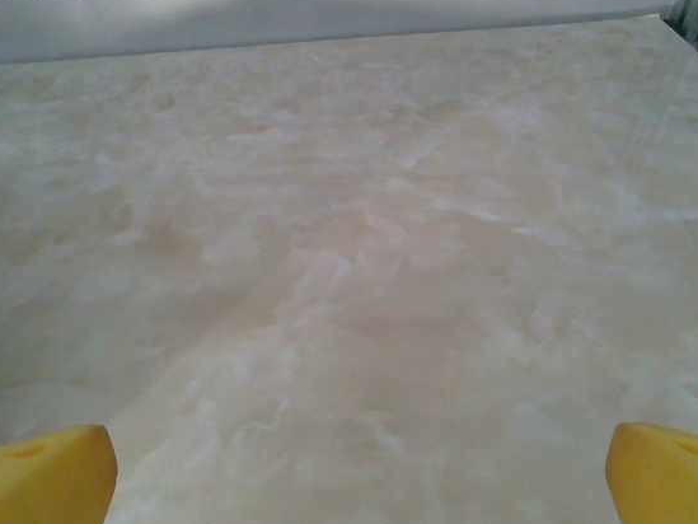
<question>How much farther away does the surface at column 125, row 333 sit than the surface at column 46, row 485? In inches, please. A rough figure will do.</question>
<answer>5</answer>
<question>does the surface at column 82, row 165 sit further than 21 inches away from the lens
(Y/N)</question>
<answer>N</answer>
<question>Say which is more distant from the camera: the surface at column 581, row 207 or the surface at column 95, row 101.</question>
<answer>surface at column 95, row 101</answer>
